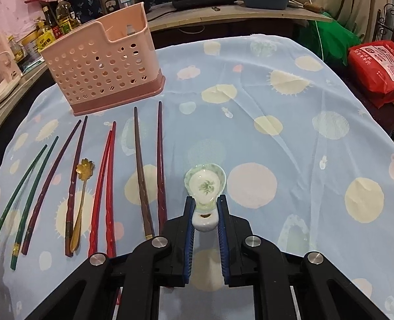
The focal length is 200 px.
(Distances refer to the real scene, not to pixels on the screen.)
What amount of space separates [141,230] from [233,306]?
0.342 feet

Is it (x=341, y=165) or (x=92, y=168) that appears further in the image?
(x=92, y=168)

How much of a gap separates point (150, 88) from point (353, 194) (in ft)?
1.014

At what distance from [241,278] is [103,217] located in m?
0.175

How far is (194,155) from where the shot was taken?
21.7cm

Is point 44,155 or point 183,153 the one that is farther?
point 44,155

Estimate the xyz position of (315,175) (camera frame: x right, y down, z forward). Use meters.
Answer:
(0.112, 0.015, 0.171)

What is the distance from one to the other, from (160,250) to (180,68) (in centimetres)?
35.0

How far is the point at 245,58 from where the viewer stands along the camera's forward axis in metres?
0.325

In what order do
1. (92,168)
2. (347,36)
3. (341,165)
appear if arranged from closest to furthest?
(341,165)
(92,168)
(347,36)

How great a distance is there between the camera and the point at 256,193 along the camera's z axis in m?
0.175

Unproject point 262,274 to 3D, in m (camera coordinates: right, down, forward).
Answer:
(0.019, 0.035, 0.053)

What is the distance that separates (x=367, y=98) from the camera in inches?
24.06

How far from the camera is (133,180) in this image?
0.213 m

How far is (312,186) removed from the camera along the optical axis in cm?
16.5

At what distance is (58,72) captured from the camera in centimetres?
26.0

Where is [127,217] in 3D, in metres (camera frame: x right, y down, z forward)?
(-0.068, 0.057, 0.186)

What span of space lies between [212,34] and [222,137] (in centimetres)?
64.0

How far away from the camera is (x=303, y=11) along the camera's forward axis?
55.9 cm

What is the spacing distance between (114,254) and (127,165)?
10.4 cm

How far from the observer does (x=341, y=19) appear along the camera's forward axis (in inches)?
30.37

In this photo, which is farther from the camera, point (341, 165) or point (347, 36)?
point (347, 36)

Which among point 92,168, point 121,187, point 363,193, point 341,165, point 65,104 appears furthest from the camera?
point 65,104
